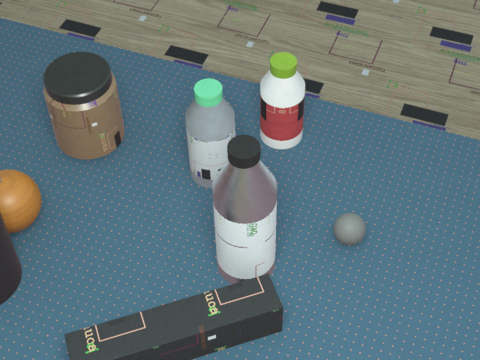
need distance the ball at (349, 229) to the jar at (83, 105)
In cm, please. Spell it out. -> Thirty-two centimetres
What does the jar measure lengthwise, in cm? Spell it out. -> Thirteen centimetres
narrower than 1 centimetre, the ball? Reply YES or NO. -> NO
